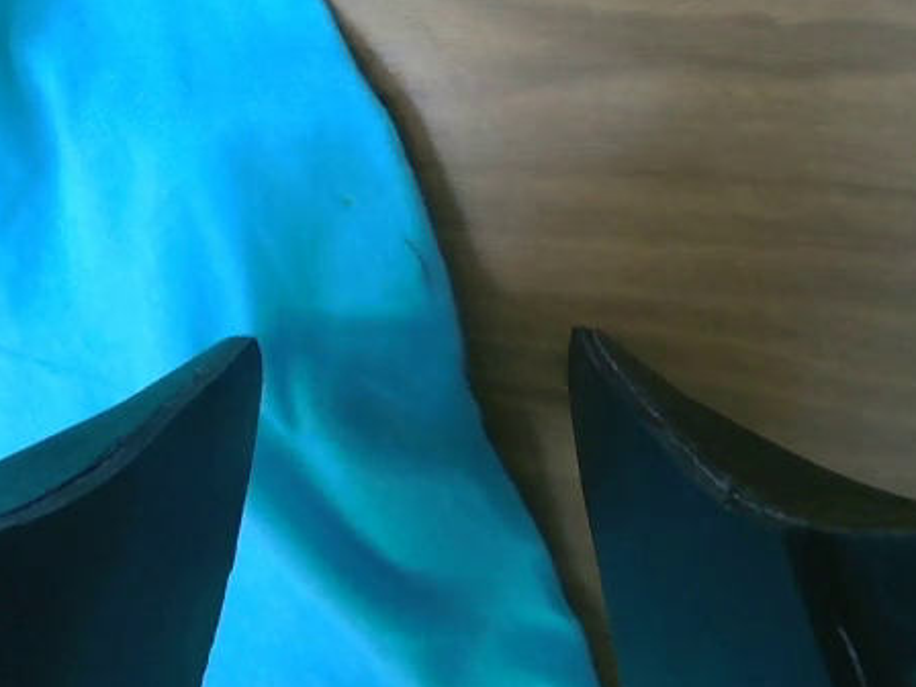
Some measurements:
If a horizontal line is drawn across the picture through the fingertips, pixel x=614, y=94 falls above it.
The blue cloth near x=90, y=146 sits 83 millimetres from the gripper's fingertips.
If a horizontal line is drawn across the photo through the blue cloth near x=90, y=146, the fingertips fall below it.
